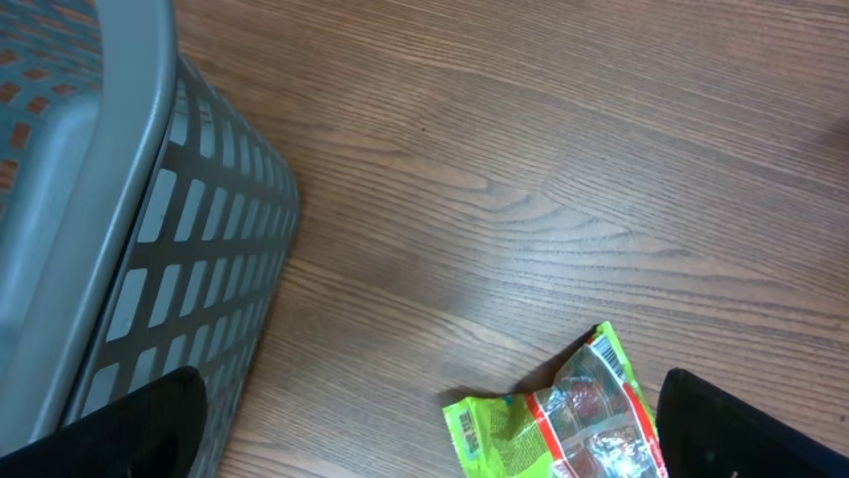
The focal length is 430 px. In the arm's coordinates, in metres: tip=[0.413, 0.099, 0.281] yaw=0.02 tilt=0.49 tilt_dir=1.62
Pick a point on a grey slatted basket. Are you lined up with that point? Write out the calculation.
Grey slatted basket: at (149, 193)
Where the gripper would land: (431, 291)
Gap right in the image ≈ -0.072 m
Gap up in the image ≈ 0.046 m
Image right, in the arm's axes = (cos(yaw), sin(yaw)) = (cos(0.02), sin(0.02)) = (1.000, 0.020)
Image up, in the arm's axes = (-sin(yaw), cos(yaw)) = (-0.020, 1.000)
Move = gap right × image right + gap up × image up = -0.072 × (1.000, 0.020) + 0.046 × (-0.020, 1.000) = (-0.073, 0.045) m
New position = tip + move = (0.413, 0.099) + (-0.073, 0.045) = (0.340, 0.144) m
Distance to move = √((-0.073)² + 0.045²) = 0.086 m
Lined up (within 0.02 m)? 0.086 ≥ 0.02, so no
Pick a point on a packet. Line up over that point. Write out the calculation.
Packet: at (573, 430)
Where the gripper would land: (431, 291)
Gap right in the image ≈ 0.114 m
Gap up in the image ≈ -0.105 m
Image right, in the arm's axes = (cos(yaw), sin(yaw)) = (cos(0.02), sin(0.02)) = (1.000, 0.020)
Image up, in the arm's axes = (-sin(yaw), cos(yaw)) = (-0.020, 1.000)
Move = gap right × image right + gap up × image up = 0.114 × (1.000, 0.020) + (-0.105) × (-0.020, 1.000) = (0.116, -0.103) m
New position = tip + move = (0.413, 0.099) + (0.116, -0.103) = (0.529, -0.004) m
Distance to move = √(0.116² + (-0.103)²) = 0.155 m
Lined up to begin with (within 0.02 m)? 0.155 ≥ 0.02, so no
